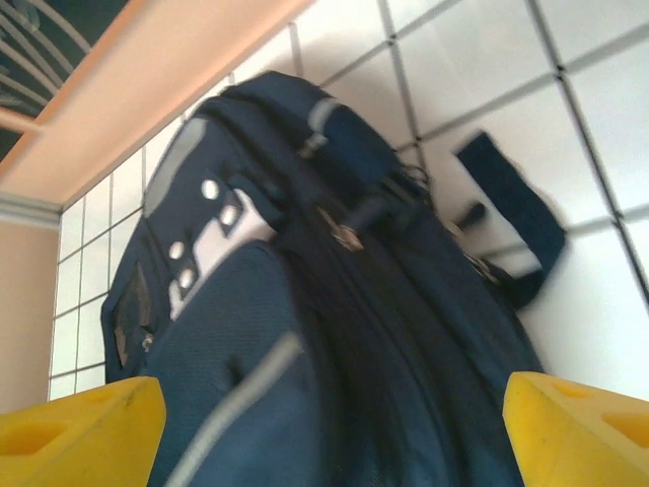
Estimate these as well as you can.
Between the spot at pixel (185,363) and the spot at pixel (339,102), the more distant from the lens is the spot at pixel (339,102).
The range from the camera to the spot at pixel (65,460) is 6 cm.
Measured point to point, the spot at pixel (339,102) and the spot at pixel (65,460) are 26 cm apart.
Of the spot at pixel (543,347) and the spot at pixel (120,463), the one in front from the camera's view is the spot at pixel (120,463).
